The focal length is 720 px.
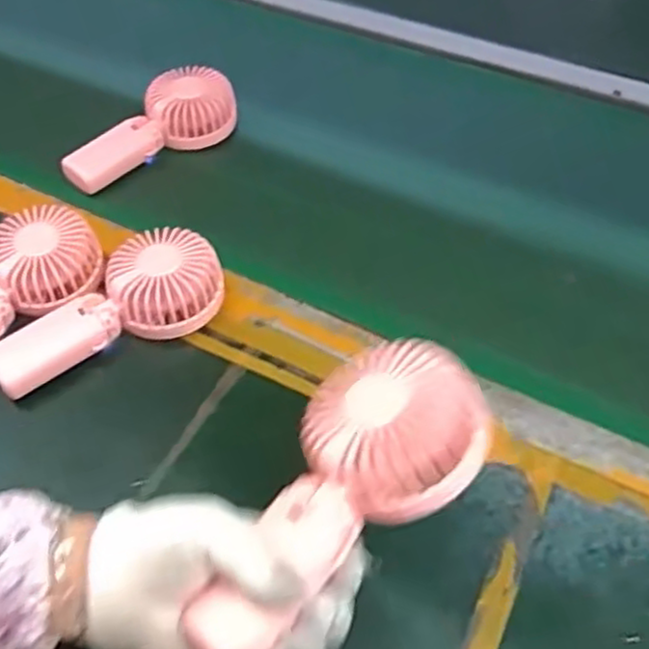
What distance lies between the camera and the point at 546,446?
20.50 inches

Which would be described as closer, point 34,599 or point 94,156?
point 34,599

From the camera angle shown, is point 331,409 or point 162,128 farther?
point 162,128

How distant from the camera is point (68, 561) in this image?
0.341 meters

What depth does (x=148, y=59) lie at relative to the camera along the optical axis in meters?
0.793

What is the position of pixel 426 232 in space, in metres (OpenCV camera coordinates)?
(0.087, -0.082, 0.661)

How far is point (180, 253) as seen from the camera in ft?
1.736

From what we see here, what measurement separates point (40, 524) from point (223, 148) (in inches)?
17.34

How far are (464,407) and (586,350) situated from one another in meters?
0.254

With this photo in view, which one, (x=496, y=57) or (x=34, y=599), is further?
(x=496, y=57)

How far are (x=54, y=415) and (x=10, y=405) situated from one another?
3.2 centimetres

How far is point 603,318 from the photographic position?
59.6cm

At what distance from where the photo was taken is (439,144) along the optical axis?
30.18 inches

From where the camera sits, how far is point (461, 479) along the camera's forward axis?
1.185 ft

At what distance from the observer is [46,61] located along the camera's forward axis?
77.7cm

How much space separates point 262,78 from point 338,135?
112 mm

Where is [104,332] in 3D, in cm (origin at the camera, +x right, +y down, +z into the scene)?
(-15.9, 0.5, 50.3)

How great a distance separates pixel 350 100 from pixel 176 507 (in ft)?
1.822

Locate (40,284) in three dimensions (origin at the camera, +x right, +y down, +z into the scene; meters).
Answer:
(-0.217, -0.030, 0.526)

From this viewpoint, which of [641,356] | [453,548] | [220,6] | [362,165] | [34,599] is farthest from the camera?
[220,6]

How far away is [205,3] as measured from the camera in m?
0.840

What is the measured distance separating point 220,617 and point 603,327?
0.386 meters

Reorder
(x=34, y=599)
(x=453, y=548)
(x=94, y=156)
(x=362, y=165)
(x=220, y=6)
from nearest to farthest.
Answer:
(x=34, y=599)
(x=453, y=548)
(x=94, y=156)
(x=362, y=165)
(x=220, y=6)
